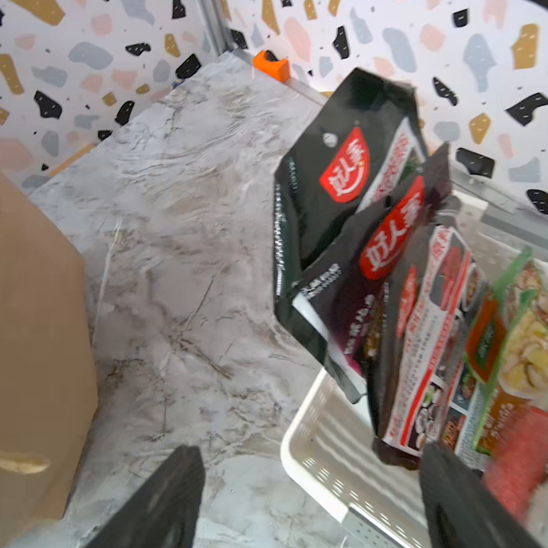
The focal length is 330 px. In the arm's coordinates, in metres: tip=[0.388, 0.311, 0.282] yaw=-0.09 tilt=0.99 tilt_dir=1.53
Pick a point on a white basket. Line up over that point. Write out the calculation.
White basket: at (368, 492)
Going straight down, the gripper lands at: (335, 473)
Error right in the image ≈ 0.030 m
Error up in the image ≈ -0.013 m
Image right, in the arm's axes = (cos(yaw), sin(yaw)) = (cos(-0.09), sin(-0.09)) = (0.996, -0.090)
Image up, in the arm's axes = (-sin(yaw), cos(yaw)) = (0.090, 0.996)
Move = error right × image right + error up × image up = 0.030 × (0.996, -0.090) + (-0.013) × (0.090, 0.996) = (0.029, -0.016) m
Target = tip + move = (0.388, 0.311) + (0.029, -0.016) = (0.417, 0.295) m
Length of the move = √(0.029² + (-0.016)²) = 0.033 m
Lined up before the move (within 0.02 m)? 0.033 ≥ 0.02, so no
